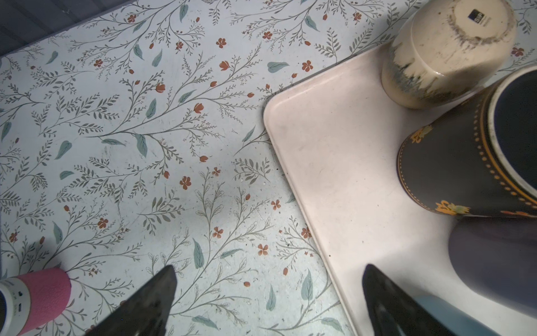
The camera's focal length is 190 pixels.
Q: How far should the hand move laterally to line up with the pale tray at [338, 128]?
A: right 0.095 m
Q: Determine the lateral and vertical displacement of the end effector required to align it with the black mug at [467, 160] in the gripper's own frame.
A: right 0.147 m, up 0.030 m
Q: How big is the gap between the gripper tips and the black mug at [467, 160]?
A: 0.163 m
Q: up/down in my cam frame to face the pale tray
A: up
